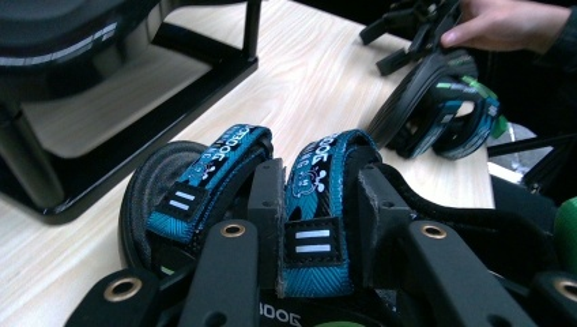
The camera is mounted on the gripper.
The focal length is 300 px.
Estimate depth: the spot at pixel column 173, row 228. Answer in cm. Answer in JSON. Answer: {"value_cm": 9.0}
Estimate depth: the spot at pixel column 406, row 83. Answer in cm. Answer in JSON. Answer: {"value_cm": 25.1}
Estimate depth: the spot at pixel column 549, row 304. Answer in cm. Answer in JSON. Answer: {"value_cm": 5.3}
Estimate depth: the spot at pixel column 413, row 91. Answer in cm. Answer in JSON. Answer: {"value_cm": 24.4}
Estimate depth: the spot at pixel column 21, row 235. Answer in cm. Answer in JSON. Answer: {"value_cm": 17.8}
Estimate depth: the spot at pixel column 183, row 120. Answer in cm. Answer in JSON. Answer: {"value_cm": 26.3}
